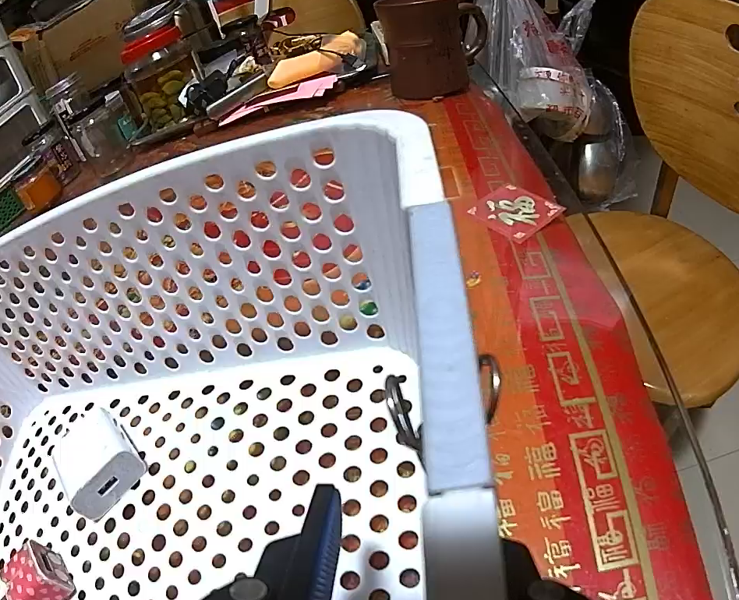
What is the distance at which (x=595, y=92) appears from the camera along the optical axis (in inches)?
28.53

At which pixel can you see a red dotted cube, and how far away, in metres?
[37,579], 0.153 metres

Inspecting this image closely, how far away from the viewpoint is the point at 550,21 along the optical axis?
25.98 inches

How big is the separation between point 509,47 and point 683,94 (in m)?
0.301

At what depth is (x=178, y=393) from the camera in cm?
24.5

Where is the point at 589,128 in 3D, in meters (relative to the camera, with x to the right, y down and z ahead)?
(0.387, -0.323, 0.762)

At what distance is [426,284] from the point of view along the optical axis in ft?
0.306

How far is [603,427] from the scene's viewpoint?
190mm

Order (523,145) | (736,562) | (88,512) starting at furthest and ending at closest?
(523,145) → (88,512) → (736,562)

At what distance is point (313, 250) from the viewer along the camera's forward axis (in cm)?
20.1

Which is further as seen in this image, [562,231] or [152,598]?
[562,231]

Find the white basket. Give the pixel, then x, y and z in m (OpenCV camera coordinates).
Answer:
(210, 277), at (-0.074, -0.012, 0.217)

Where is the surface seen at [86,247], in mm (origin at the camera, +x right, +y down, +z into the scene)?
(-136, -30, 203)

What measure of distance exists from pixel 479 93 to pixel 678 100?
438 millimetres

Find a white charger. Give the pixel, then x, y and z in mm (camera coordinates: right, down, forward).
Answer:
(97, 464), at (-134, 74, 195)

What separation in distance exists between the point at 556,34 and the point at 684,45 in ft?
0.717

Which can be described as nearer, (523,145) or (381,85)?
(523,145)

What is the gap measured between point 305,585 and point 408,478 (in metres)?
0.112

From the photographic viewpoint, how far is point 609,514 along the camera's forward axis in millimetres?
161

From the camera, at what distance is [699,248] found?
0.746 metres
